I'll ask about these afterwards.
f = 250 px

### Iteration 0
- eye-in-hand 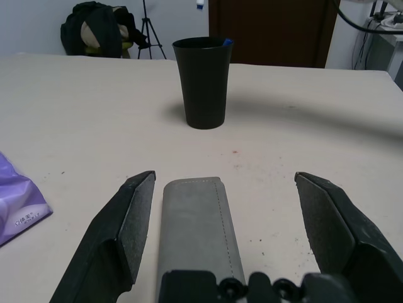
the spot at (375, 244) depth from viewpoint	2.8 inches
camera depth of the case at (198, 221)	7.8 inches
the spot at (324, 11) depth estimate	70.0 inches

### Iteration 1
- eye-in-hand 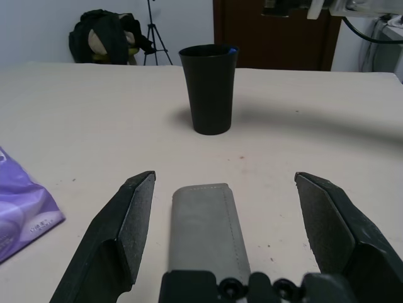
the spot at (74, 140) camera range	15.4 inches
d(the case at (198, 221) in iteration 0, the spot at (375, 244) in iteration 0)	5.5 inches
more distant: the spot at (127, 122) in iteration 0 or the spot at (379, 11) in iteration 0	The spot at (379, 11) in iteration 0
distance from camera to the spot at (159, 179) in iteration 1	11.6 inches
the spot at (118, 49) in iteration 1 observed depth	55.8 inches
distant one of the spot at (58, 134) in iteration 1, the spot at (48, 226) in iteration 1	The spot at (58, 134) in iteration 1
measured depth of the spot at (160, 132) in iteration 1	15.5 inches
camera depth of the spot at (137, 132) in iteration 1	15.7 inches
